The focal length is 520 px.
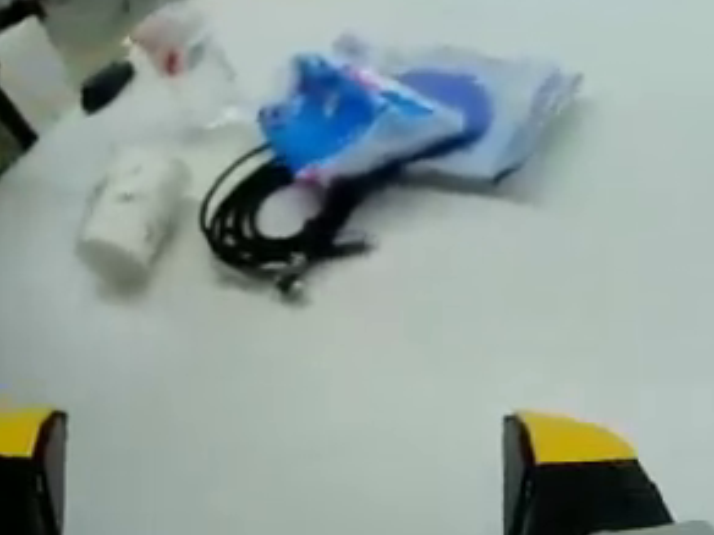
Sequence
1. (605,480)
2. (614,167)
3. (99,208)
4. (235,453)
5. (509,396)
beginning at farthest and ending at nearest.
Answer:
(99,208) → (614,167) → (235,453) → (509,396) → (605,480)

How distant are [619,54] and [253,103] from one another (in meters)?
0.324

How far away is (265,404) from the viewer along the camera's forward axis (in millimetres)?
250

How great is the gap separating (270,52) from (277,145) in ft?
0.765

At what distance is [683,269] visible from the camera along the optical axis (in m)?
0.218

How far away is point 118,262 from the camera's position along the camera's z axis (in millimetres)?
322

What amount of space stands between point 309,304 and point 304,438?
0.079 m

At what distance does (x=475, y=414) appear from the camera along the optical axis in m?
0.216

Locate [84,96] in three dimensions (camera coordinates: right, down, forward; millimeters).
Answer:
(-357, -219, 585)

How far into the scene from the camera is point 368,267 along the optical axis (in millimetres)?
287

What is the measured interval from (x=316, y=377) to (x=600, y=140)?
0.704ft

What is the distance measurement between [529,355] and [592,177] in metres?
0.116

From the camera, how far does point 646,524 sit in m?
0.070

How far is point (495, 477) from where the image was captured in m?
0.194

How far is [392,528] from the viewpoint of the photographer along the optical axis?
0.193m

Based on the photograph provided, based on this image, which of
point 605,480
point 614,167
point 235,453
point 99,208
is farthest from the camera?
point 99,208

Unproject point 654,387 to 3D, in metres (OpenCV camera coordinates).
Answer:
(0.128, 0.056, 0.192)

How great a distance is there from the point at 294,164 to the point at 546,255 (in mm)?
166

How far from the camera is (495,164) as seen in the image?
0.287 m

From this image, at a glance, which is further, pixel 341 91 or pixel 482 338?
pixel 341 91

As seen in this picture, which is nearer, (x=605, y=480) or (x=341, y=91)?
(x=605, y=480)

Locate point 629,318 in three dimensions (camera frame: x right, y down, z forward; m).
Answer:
(0.126, 0.028, 0.215)
